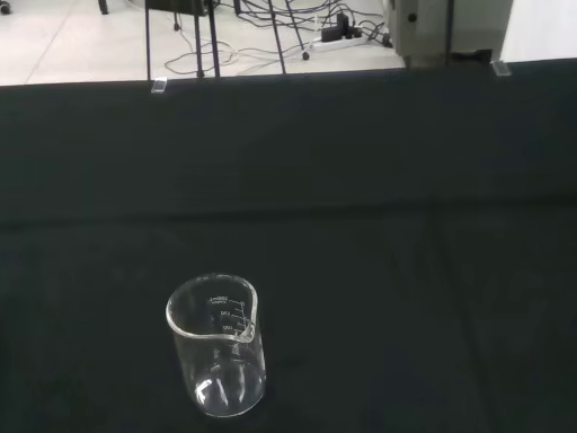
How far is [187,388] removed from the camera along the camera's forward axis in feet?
1.784

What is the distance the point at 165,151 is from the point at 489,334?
0.457 meters

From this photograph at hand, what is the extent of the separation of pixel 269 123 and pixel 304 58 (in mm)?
1952

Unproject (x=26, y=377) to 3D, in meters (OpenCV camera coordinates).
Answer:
(-0.218, 0.134, 0.590)

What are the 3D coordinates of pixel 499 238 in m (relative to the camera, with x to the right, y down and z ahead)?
(0.216, 0.022, 0.697)

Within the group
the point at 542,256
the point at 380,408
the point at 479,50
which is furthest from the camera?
the point at 479,50

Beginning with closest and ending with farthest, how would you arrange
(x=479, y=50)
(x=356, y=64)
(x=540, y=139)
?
1. (x=540, y=139)
2. (x=479, y=50)
3. (x=356, y=64)

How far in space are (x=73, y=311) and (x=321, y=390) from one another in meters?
0.246

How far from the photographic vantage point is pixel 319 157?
0.830 metres

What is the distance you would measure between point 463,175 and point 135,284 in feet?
1.261

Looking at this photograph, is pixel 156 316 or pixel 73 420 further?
pixel 156 316

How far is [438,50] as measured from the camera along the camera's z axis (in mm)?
2411

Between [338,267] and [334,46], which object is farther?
[334,46]

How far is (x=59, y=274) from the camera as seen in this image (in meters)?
0.688

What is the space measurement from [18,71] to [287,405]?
258.0cm

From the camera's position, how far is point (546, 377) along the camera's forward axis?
0.560m

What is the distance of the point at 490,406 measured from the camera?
54.0cm

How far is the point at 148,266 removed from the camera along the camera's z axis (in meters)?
0.691

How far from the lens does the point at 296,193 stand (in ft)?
2.541

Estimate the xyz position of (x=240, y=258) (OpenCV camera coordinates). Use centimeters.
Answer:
(-4.8, 4.3, 69.3)

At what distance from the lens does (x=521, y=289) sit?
640 mm

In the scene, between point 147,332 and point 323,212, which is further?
point 323,212

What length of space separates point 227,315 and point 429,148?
0.392 m
